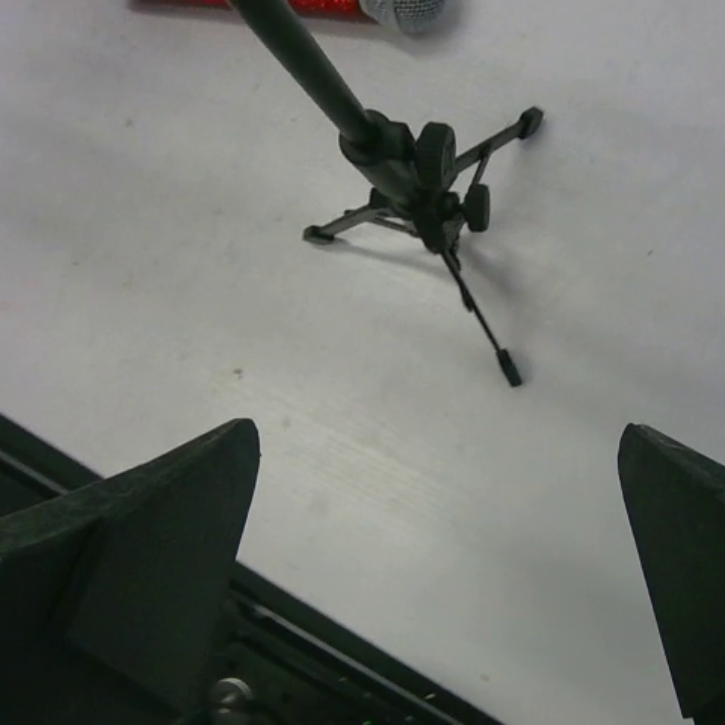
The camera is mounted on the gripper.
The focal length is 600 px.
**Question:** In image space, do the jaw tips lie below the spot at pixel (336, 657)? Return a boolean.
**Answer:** false

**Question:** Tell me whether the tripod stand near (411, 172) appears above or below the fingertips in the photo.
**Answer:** above

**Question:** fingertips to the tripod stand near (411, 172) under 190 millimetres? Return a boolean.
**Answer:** true

